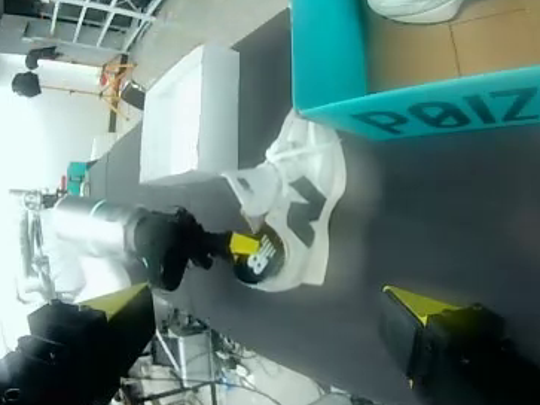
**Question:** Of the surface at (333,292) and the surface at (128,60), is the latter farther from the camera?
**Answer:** yes

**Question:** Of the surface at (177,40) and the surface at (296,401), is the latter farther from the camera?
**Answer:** no

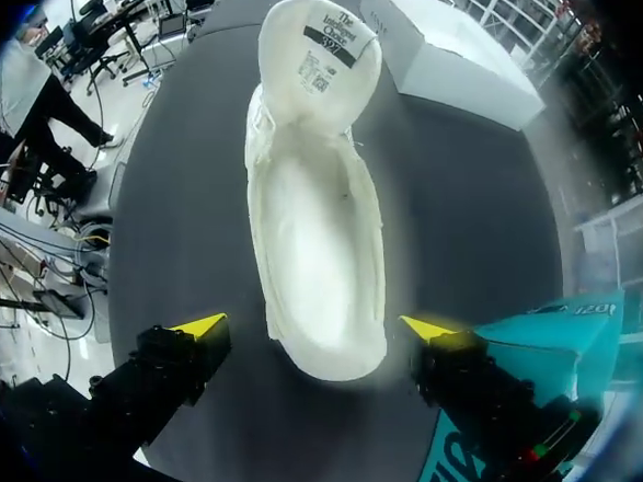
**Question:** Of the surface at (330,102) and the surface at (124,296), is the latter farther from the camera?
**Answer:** yes

